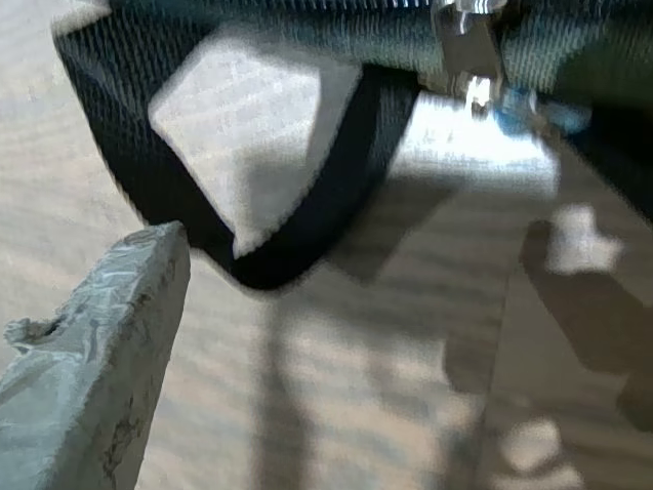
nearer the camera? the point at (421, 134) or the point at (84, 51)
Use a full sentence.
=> The point at (421, 134) and the point at (84, 51) differ in depth, and the closer of them is the point at (84, 51).
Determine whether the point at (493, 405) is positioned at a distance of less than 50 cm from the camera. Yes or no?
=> yes
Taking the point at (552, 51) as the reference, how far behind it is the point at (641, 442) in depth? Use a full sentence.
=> From the camera, the point at (641, 442) is more distant than the point at (552, 51) by 14.8 cm.
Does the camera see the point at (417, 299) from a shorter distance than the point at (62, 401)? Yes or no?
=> no
